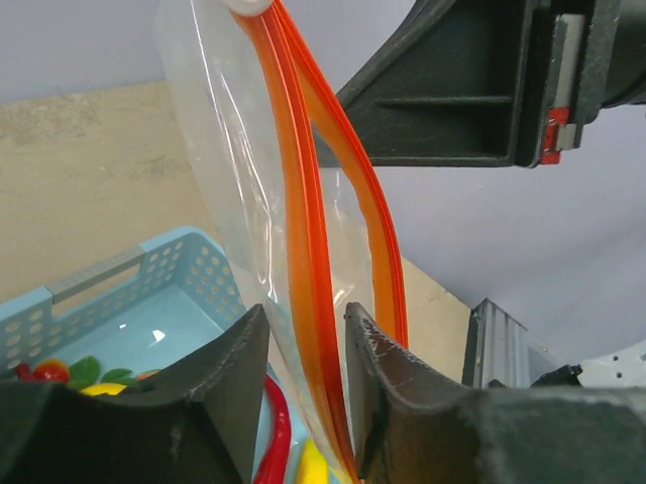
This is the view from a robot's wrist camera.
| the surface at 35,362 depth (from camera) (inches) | 12 |
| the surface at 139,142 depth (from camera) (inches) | 22 |
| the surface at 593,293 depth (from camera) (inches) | 26 |
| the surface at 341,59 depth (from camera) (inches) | 26 |
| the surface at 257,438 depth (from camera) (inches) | 14 |
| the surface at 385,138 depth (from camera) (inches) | 6 |
